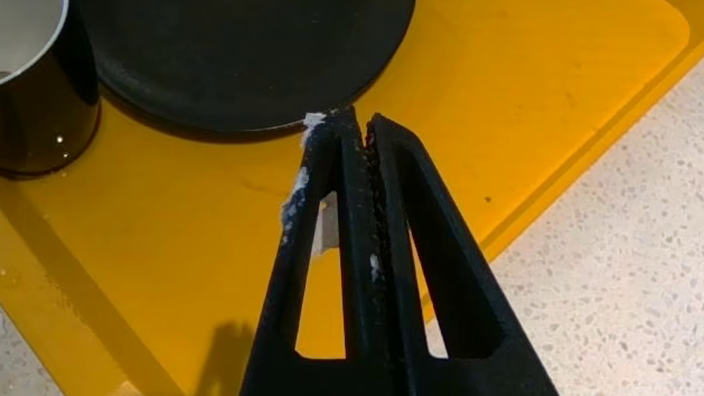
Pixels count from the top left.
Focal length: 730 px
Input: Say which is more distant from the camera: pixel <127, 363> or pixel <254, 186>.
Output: I think pixel <254, 186>.
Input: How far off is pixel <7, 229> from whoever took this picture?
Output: The camera is 336 mm from pixel <7, 229>.
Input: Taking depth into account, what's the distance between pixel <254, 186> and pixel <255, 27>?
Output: About 100 mm, straight-line.
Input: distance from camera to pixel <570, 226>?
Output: It's about 383 mm away.
